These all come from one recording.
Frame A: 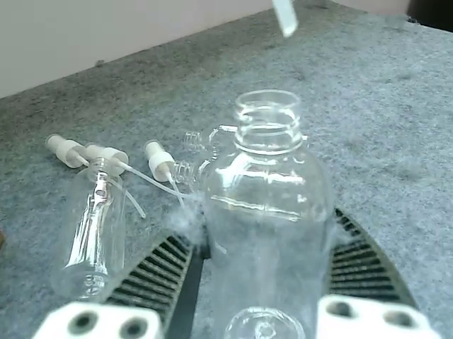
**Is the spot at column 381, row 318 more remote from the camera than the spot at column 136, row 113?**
No.

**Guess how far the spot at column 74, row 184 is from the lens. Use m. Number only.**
0.286

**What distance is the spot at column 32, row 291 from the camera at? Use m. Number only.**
0.213

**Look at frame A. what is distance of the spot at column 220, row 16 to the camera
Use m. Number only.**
0.564

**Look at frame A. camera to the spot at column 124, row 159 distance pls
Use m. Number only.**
0.291

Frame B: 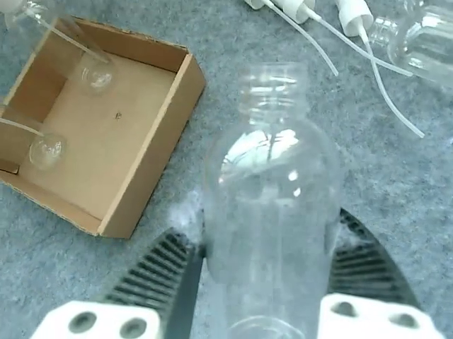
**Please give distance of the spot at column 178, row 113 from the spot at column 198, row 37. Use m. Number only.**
0.091

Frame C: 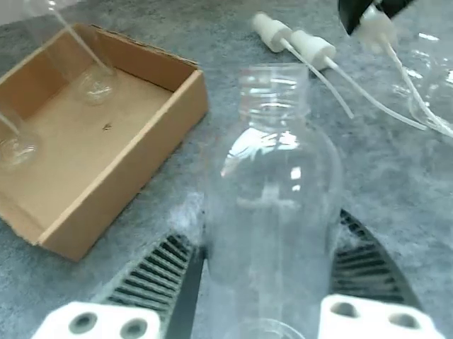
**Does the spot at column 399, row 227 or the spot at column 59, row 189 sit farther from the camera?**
spot at column 59, row 189

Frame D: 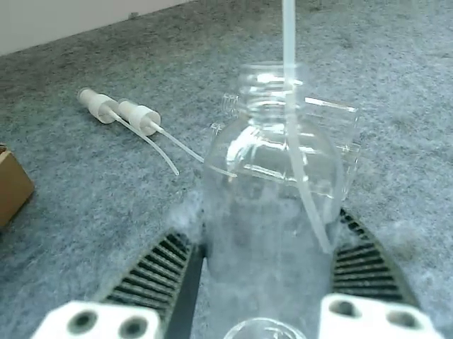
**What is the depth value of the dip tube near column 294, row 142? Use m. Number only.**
0.089

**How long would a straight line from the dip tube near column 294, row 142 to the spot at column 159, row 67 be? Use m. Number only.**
0.304

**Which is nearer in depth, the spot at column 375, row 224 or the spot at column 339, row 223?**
spot at column 339, row 223

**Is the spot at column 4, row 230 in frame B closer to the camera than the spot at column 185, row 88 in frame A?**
Yes.

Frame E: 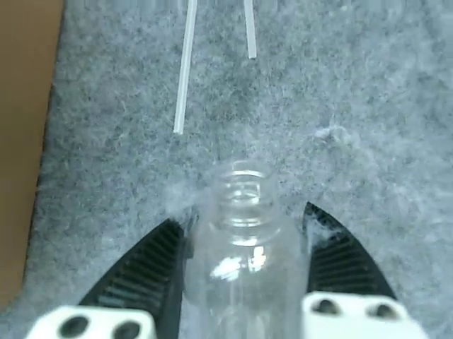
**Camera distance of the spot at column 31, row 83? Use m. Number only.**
0.121

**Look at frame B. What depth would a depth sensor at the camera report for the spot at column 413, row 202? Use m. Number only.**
0.220

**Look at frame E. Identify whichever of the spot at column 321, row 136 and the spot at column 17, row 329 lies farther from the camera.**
spot at column 17, row 329

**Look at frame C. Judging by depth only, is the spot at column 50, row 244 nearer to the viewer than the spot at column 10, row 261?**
Yes.

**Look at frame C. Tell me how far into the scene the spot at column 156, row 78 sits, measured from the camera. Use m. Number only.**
0.278

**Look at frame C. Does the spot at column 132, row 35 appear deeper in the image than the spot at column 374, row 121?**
Yes.

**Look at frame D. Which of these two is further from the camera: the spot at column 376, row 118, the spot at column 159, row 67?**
spot at column 159, row 67

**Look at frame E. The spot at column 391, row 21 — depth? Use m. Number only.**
0.119

